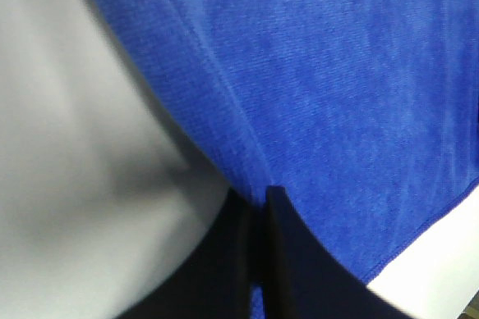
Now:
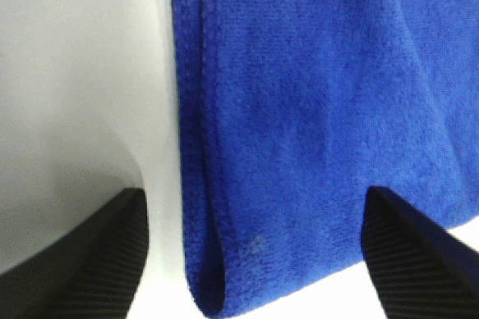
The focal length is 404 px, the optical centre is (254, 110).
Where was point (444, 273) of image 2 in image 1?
on the gripper
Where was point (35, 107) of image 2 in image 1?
out of view
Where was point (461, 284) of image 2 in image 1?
on the gripper
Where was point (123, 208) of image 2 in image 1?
on the gripper
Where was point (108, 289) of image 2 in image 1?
on the gripper
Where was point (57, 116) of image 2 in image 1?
out of view
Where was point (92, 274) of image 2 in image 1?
on the gripper
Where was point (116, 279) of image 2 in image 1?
on the gripper
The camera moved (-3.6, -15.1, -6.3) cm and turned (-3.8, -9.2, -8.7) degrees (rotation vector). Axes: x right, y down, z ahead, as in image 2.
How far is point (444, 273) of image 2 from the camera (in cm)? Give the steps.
In image 1: it moves with the camera, so can't triangulate
Depth by eye ≈ 7.7 cm
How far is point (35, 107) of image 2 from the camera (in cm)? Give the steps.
In image 1: out of view, so can't triangulate
Depth by eye ≈ 10.5 cm
